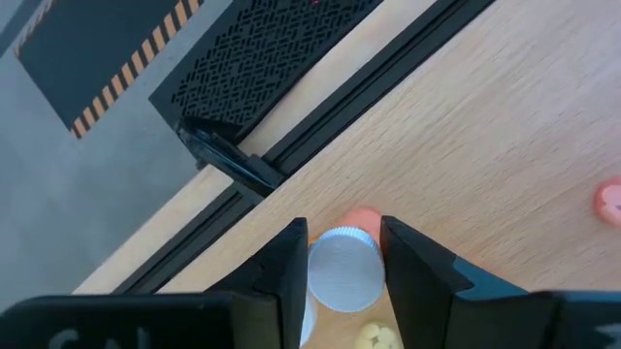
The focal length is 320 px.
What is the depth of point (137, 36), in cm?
123.9
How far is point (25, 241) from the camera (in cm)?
152.1
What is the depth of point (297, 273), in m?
0.079
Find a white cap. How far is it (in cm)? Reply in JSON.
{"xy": [345, 262], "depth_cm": 10.1}
